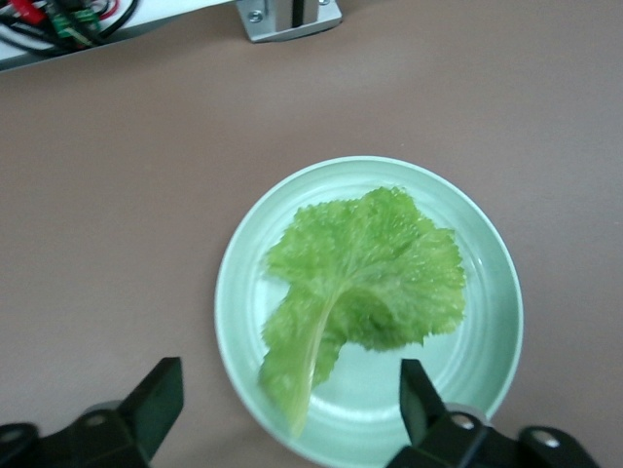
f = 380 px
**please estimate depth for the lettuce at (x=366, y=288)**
24.4 centimetres

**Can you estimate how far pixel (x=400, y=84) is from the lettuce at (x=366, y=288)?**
17.6 centimetres

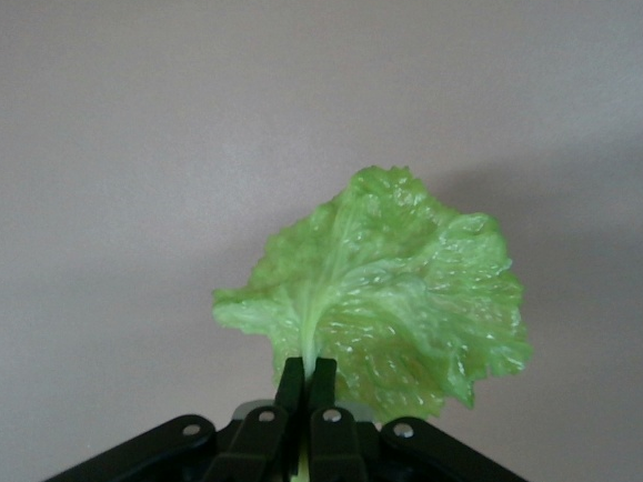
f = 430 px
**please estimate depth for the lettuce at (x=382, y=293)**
16.0 centimetres

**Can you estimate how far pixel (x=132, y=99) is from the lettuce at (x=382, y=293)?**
30.2 centimetres

